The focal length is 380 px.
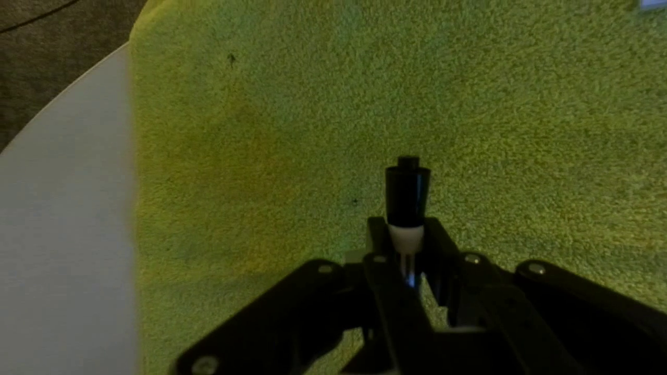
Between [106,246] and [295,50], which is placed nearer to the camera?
[295,50]

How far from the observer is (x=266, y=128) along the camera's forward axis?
0.232m

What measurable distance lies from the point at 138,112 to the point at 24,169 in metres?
0.127

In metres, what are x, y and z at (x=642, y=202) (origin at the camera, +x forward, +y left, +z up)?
(0.178, -0.143, -0.006)

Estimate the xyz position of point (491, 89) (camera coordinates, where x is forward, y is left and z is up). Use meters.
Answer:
(0.190, -0.078, 0.050)

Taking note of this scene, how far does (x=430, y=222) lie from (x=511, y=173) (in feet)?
0.204

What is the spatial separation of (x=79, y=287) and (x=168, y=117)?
16.3 cm

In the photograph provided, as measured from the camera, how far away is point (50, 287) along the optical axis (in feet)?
1.034

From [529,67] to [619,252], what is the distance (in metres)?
0.098

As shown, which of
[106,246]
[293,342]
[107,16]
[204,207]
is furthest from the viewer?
[107,16]

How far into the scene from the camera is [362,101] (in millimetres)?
212

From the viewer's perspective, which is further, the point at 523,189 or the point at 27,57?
the point at 27,57

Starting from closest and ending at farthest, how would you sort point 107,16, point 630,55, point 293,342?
point 293,342, point 630,55, point 107,16

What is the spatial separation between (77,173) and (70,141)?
2.4cm

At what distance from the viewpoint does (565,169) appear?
185mm

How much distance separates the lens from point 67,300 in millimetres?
311

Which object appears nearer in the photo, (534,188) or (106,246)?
(534,188)

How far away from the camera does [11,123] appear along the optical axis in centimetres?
142.9

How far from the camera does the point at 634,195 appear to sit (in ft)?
0.585

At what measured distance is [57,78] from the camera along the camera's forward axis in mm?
1335

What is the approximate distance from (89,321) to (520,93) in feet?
1.134

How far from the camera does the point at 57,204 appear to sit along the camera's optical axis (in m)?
0.298

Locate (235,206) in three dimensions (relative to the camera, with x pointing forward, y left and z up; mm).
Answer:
(247, 64, -11)
